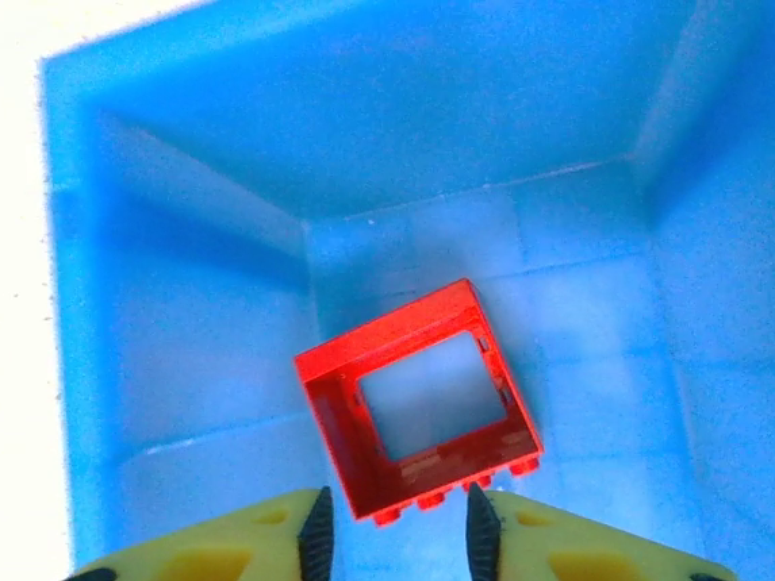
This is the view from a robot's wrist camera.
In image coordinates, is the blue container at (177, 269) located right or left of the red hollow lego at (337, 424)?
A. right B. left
B

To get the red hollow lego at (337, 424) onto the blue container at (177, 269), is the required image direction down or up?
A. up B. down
A

